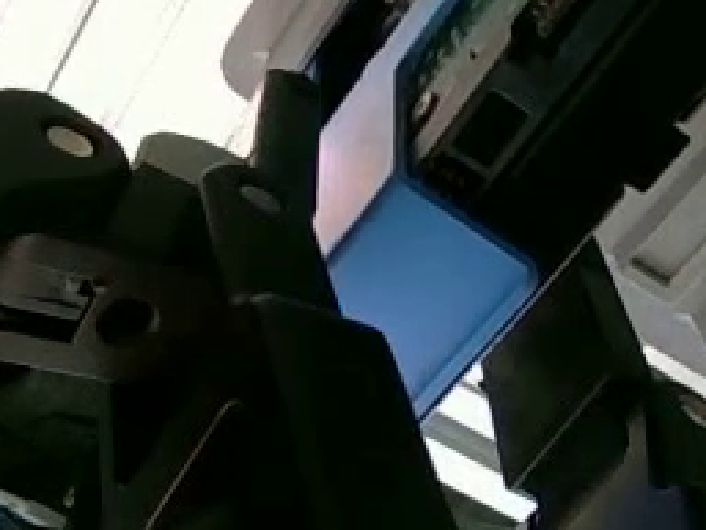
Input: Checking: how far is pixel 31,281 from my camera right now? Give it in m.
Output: 0.099
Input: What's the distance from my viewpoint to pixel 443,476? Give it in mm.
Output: 340
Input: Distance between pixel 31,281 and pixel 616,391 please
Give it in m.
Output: 0.064
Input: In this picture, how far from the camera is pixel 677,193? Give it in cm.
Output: 28.0
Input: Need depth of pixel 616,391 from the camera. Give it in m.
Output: 0.121
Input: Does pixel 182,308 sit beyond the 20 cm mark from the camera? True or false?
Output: False
